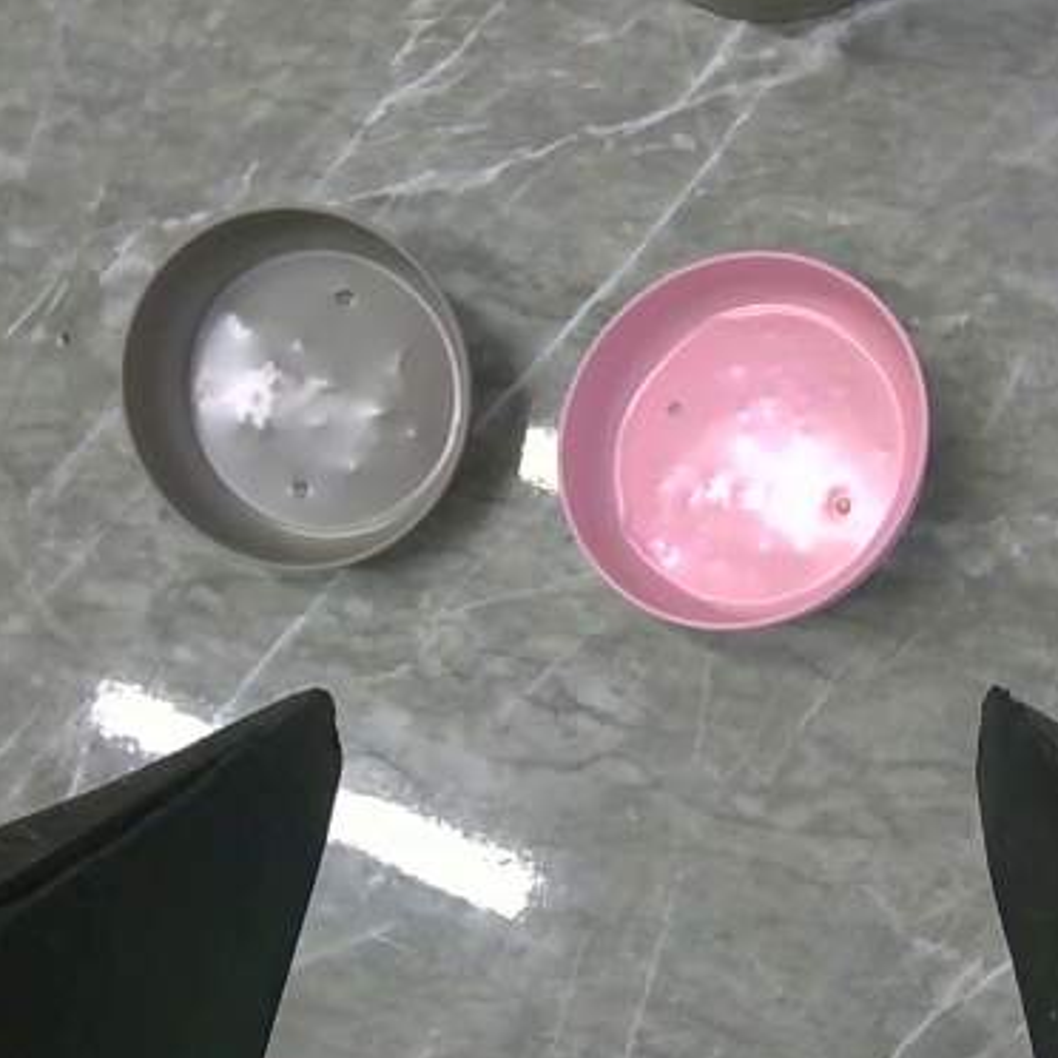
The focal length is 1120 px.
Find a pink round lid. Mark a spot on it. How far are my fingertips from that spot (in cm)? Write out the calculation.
Where the fingertips would meet: pixel (649, 721), depth ≈ 14.9 cm
Pink round lid: pixel (746, 405), depth ≈ 34.6 cm
Forward = object depth - fingertip depth = 34.6 - 14.9 = 19.7 cm
Right of the fingertips ≈ 2.3 cm
Down from the fingertips ≈ -7.3 cm
Distance = √(forward² + right² + down²) = √(19.7² + 2.3² + (-7.3)²) = 21.1 cm
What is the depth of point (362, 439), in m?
0.366
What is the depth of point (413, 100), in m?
0.386
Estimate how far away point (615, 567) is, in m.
0.336
